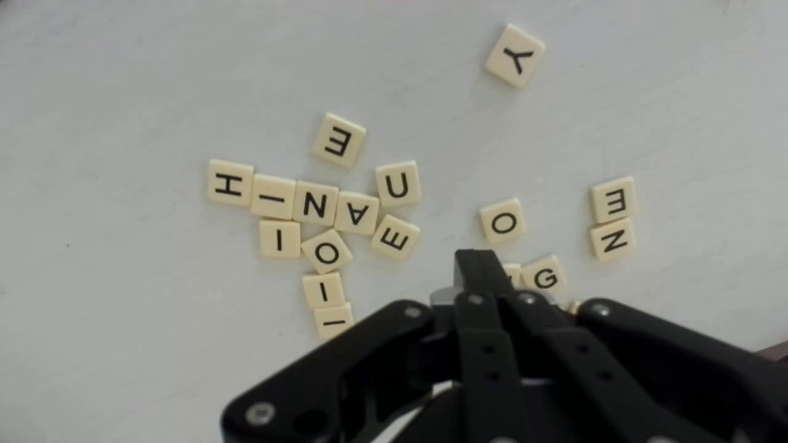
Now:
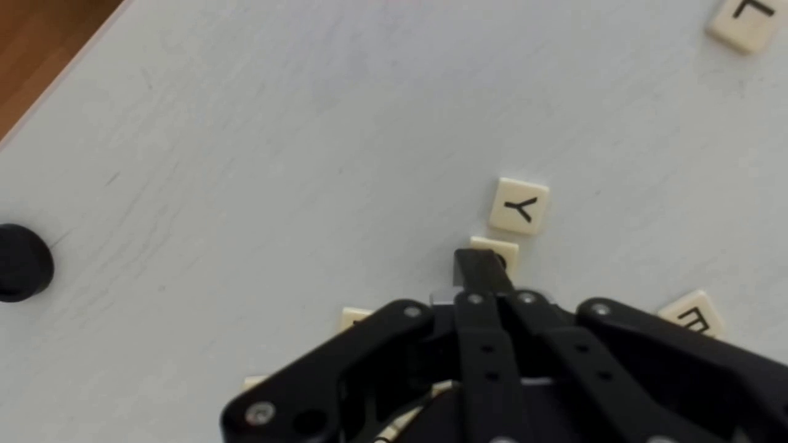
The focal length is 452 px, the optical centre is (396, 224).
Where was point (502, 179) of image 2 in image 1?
[510, 27]
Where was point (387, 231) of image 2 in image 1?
[390, 47]
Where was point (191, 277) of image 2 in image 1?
[179, 38]
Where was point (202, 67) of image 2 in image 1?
out of view
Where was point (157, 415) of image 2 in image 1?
[111, 175]
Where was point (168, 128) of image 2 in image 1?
out of view
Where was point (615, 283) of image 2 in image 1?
[568, 154]
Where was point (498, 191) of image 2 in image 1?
[503, 37]
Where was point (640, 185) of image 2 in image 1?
[618, 70]
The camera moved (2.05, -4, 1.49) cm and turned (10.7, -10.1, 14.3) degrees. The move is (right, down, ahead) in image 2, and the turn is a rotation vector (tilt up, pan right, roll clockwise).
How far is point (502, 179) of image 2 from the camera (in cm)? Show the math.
Same point in image 1: (510, 27)
Lens distortion: small
With the camera's turn undone = (510, 27) rotated by (-10.7, 10.1, -14.3) degrees = (545, 82)
Disparity in y = 82 - 179 = -97 px
Pixels from centre = 82 - 224 = -142 px
Depth = (focal length * move down - pixels from centre * move ahead) / disparity = (452 * (-4) - (-142) * 1.49) / (-97) = (-1808 - (-211.58)) / (-97) = -1596.42 / (-97) = 16.5 cm
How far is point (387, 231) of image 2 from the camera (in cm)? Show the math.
Same point in image 1: (390, 47)
Lens distortion: small
With the camera's turn undone = (390, 47) rotated by (-10.7, 10.1, -14.3) degrees = (436, 134)
Disparity in y = 134 - 231 = -97 px
Pixels from centre = 134 - 224 = -90 px
Depth = (focal length * move down - pixels from centre * move ahead) / disparity = (452 * (-4) - (-90) * 1.49) / (-97) = (-1808 - (-134.1)) / (-97) = -1673.9 / (-97) = 17.3 cm
